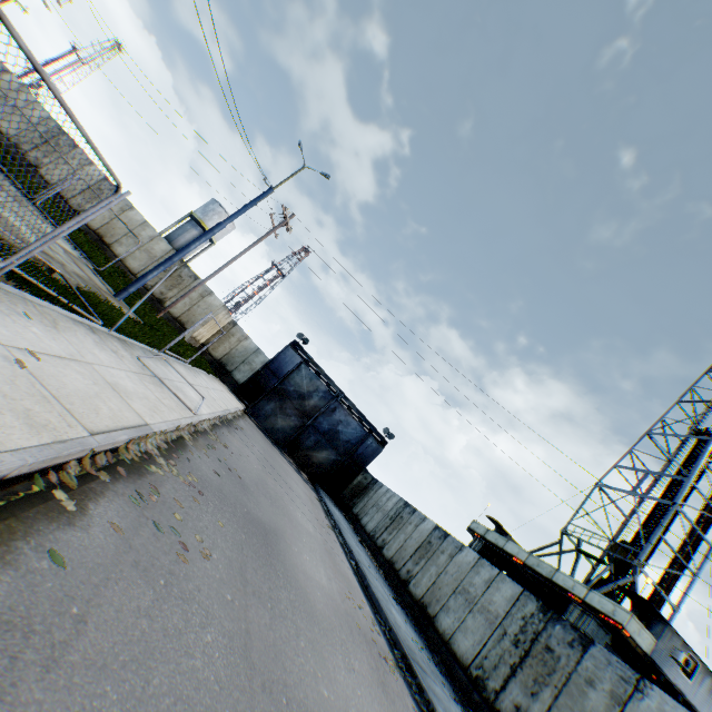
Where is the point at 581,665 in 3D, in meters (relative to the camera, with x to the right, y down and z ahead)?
(5.41, 7.44, 8.55)

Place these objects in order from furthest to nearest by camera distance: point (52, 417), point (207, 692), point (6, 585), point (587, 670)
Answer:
point (587, 670)
point (52, 417)
point (207, 692)
point (6, 585)

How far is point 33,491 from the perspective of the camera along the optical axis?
2.89m

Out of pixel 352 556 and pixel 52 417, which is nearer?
pixel 52 417

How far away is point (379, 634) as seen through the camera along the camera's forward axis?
8641 mm

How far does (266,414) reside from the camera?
1045 inches

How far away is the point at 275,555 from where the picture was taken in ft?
21.9

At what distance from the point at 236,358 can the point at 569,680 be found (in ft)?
78.7

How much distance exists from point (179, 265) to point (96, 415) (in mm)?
21644

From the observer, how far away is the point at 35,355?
160 inches

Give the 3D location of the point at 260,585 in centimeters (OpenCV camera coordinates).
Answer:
(-137, 331, 512)

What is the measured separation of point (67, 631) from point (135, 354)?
7.79m

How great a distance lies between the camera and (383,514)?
71.4ft

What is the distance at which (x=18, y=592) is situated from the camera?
2.16m

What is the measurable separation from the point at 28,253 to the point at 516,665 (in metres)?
14.0

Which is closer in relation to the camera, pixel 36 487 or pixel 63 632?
pixel 63 632

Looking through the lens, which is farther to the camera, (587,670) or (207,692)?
(587,670)

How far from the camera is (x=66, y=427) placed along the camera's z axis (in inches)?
142

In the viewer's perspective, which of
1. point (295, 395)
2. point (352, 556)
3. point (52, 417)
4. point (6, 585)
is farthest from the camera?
point (295, 395)

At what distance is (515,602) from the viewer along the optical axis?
11039mm

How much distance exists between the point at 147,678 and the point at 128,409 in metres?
3.92

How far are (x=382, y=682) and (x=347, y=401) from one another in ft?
73.1

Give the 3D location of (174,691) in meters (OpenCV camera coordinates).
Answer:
(-1.30, 2.39, 2.54)
